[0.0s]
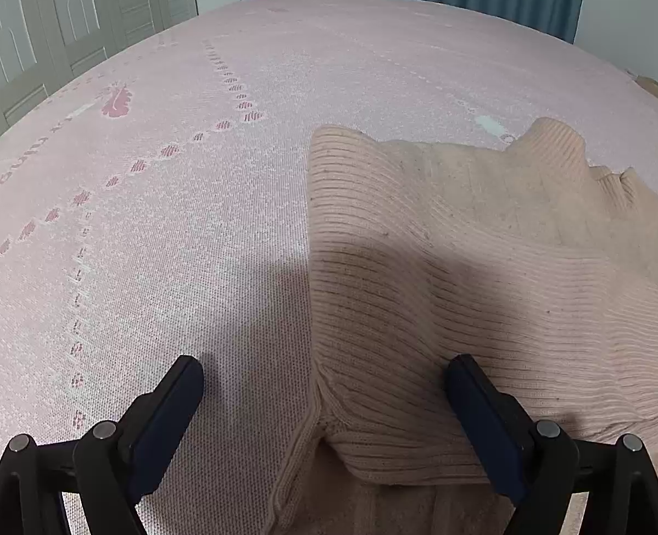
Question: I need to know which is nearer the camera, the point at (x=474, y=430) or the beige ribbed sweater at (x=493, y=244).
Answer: point at (x=474, y=430)

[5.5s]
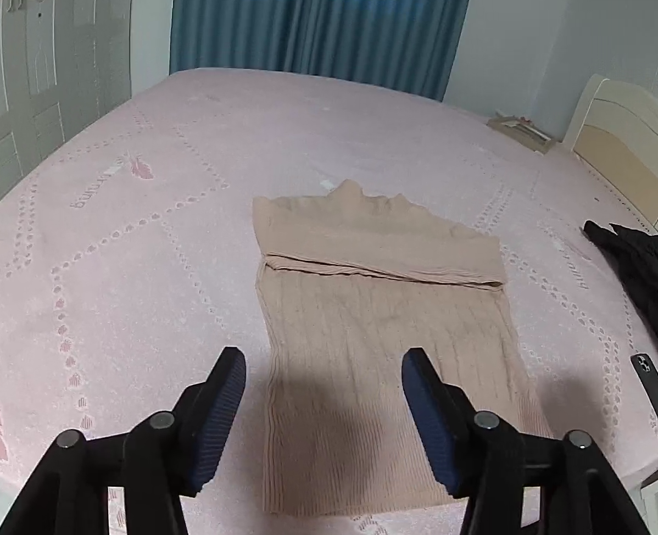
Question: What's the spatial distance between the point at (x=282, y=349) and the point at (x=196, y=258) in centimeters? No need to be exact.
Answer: 19

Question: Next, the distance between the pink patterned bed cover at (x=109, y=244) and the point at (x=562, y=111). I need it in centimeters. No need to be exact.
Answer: 250

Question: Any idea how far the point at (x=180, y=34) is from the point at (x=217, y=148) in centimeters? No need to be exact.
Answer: 178

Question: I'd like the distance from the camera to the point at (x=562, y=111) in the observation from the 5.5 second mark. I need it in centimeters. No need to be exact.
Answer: 169

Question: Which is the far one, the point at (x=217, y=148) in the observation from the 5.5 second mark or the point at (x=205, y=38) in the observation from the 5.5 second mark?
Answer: point at (x=205, y=38) in the observation from the 5.5 second mark

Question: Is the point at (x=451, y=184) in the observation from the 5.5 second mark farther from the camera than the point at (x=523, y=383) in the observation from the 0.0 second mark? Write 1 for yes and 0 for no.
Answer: 1

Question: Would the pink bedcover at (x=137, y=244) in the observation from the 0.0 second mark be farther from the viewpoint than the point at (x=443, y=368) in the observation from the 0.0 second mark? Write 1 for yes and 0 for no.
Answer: 1

